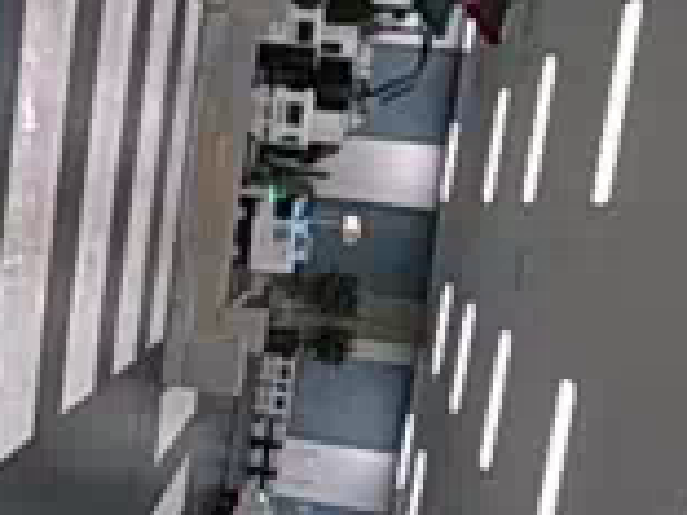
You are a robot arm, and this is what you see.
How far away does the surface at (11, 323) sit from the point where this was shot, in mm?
~3145 millimeters
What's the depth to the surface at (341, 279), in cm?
~1421.1 centimeters
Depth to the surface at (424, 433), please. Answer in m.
~12.882 meters
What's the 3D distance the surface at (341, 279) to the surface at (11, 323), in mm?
~11116 millimeters
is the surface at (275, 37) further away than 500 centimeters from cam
Yep
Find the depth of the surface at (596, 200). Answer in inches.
~261.9 inches
